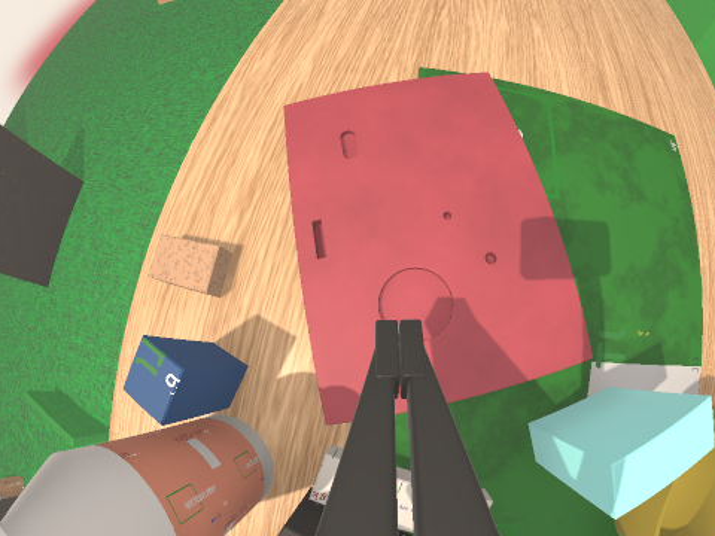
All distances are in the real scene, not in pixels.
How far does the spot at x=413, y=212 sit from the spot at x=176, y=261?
approximately 146 mm

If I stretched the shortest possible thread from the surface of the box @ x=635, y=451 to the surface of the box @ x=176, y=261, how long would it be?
approximately 195 mm

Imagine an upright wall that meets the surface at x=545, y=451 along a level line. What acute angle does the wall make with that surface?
approximately 0 deg

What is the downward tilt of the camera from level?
approximately 74 deg

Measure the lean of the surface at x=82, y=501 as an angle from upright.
approximately 29 deg

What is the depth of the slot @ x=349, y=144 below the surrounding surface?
approximately 4 mm

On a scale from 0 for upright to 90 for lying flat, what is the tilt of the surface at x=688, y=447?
approximately 90 deg

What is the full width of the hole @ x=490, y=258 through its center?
approximately 7 mm

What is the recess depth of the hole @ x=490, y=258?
approximately 6 mm

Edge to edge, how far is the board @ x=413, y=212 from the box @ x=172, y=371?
approximately 42 mm

